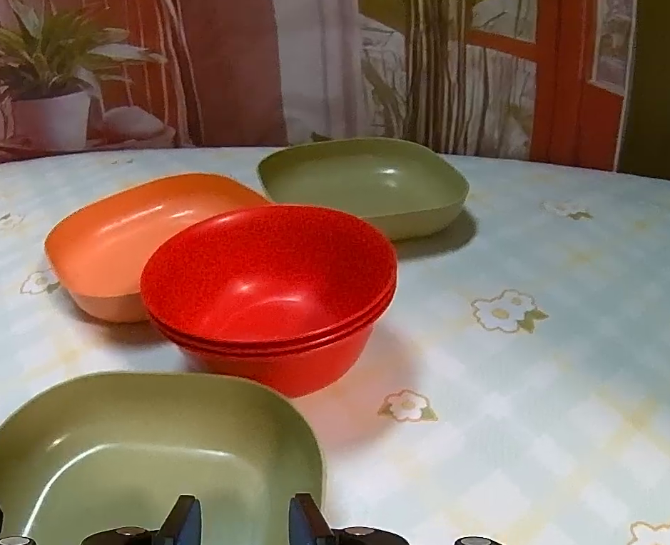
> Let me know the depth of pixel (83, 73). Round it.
63 cm
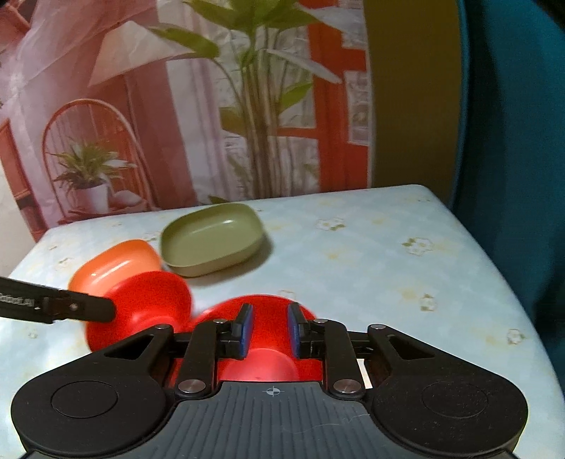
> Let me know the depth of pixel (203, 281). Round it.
33 cm
